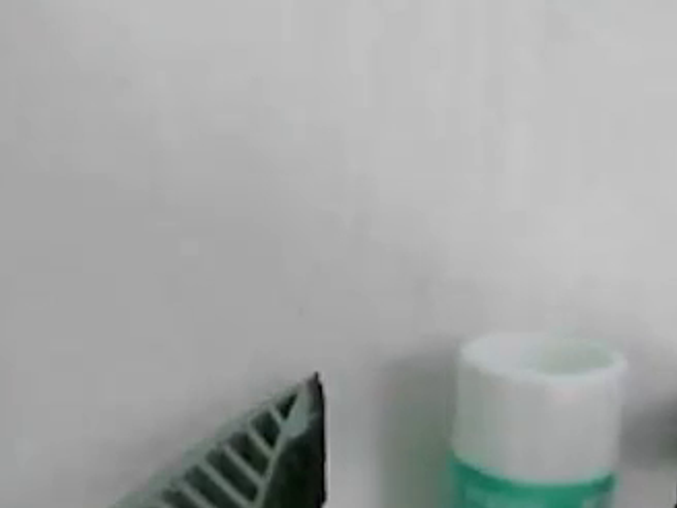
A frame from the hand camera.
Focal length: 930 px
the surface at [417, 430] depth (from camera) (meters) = 0.137
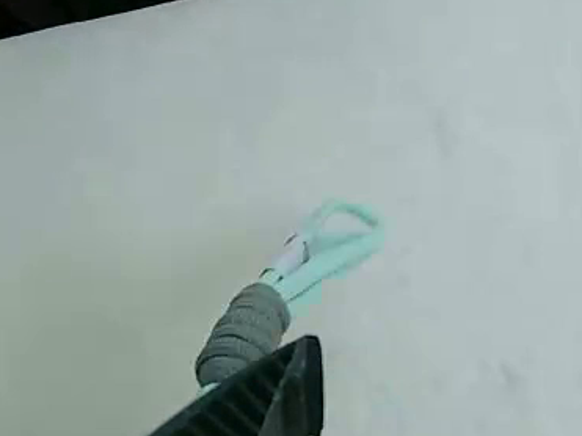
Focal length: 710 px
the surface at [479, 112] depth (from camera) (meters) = 0.341
